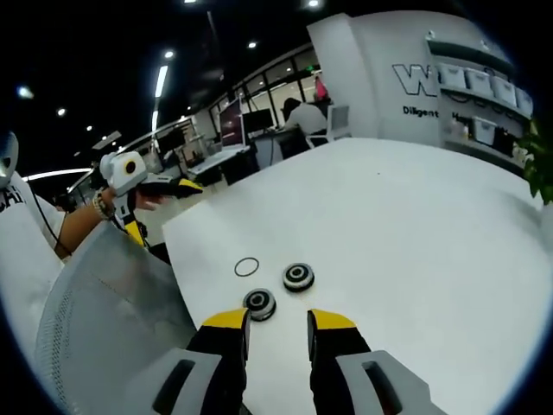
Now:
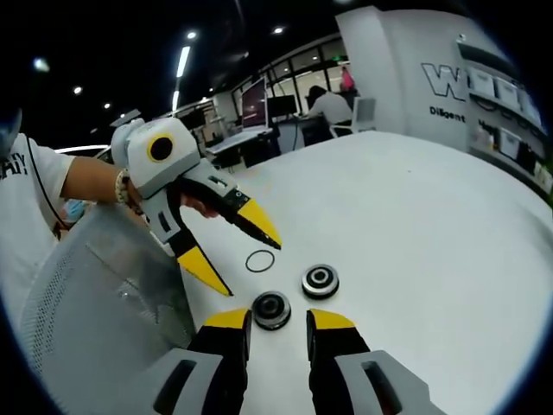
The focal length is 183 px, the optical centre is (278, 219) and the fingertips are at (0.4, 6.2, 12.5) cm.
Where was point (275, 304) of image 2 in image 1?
[261, 299]
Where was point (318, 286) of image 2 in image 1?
[296, 280]
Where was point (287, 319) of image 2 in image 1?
[273, 311]
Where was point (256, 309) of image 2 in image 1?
[246, 304]
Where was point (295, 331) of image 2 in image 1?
[283, 322]
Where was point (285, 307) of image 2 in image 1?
[270, 300]
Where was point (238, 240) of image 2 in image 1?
[226, 251]
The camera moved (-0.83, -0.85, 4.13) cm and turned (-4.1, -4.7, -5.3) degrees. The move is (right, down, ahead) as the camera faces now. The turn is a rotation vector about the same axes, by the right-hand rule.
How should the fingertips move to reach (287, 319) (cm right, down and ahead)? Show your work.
Match in image 1: (273, 311)
Lens distortion: too large to triangulate
Depth by eye ~ 17.5 cm
Right of the camera ~ 1.0 cm
Down from the camera ~ 10.7 cm
From the fingertips = (right, down, depth) - fingertips = (1.0, 10.7, 17.5) - (0.4, 6.2, 12.5) = (0.6, 4.5, 5.0) cm
Would the fingertips close on that exact spot? no
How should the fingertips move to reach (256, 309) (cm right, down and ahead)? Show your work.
Match in image 1: (246, 304)
Lens distortion: small
Without the rotation = (246, 304) rotated by (4.1, 4.7, 5.3) degrees = (255, 285)
Shift in y = 285 - 309 = -24 px
Pixels from centre = 285 - 219 = 66 px
Depth = (focal length * move down - pixels from centre * move ahead) / shift = (183 * (-0.85) - 66 * 4.13) / (-24) = (-155.55 - 272.58) / (-24) = -428.13 / (-24) = 17.8 cm
Right of the camera ~ -2.4 cm
Down from the camera ~ 9.6 cm
From the fingertips = (right, down, depth) - fingertips = (-2.4, 9.6, 17.8) - (0.4, 6.2, 12.5) = (-2.8, 3.4, 5.3) cm
Would the fingertips close on that exact spot? no
